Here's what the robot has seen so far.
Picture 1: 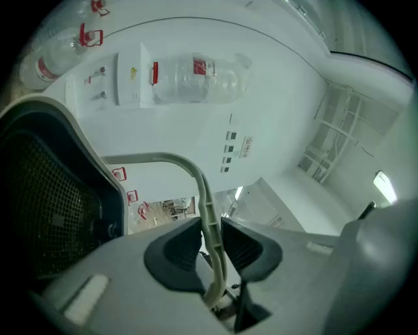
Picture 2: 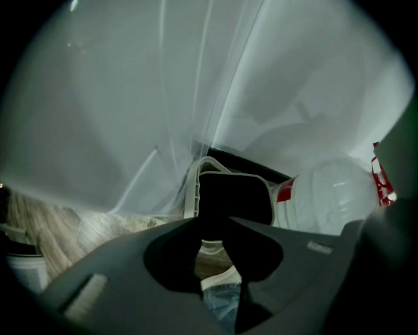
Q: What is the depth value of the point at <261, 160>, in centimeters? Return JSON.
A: {"result_cm": 42.6}
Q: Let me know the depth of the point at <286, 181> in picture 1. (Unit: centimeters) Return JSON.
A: {"result_cm": 132.0}
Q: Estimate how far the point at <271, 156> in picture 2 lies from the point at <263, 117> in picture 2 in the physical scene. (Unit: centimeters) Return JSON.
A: {"result_cm": 19.0}
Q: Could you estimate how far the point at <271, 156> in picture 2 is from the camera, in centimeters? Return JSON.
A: {"result_cm": 37.9}
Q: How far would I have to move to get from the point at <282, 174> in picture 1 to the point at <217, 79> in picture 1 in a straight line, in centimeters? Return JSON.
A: {"result_cm": 169.7}
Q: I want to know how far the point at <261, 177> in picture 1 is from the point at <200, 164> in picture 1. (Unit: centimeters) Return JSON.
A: {"result_cm": 96.2}
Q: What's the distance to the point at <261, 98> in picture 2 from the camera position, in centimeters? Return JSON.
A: {"result_cm": 20.9}
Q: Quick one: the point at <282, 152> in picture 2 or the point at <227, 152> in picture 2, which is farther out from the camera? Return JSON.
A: {"result": "point at <227, 152> in picture 2"}
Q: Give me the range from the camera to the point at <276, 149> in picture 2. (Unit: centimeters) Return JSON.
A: {"result_cm": 33.9}
